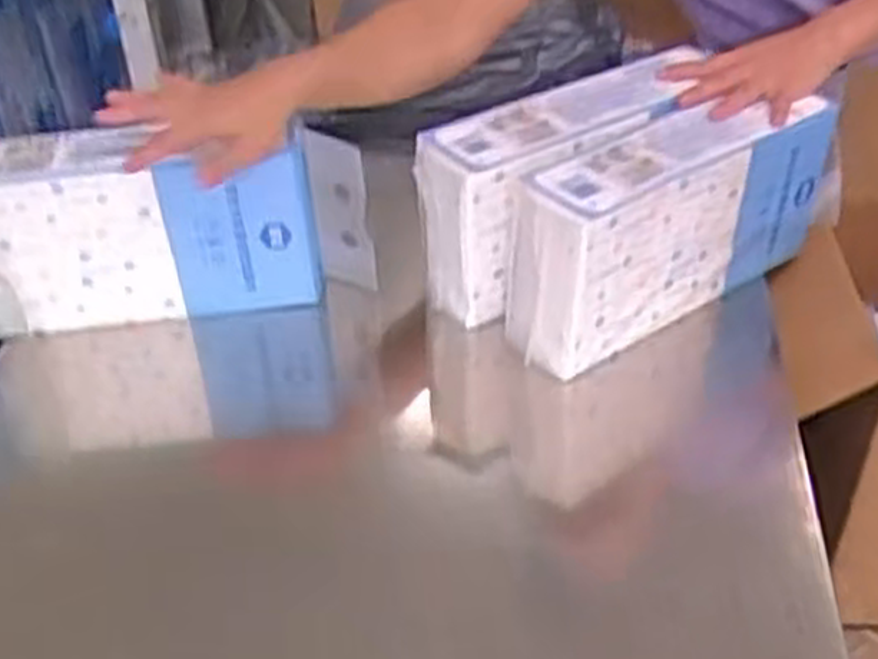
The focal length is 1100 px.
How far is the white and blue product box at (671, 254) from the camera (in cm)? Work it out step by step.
Opposite edges: (506, 302), (837, 123)
Real size ≈ 34.2 cm
Size in pixels = √((837 - 506)² + (302 - 123)²) = 376 px
Depth = focal length · real size / size in pixels = 1100 · 34.2 / 376 = 100.1 cm
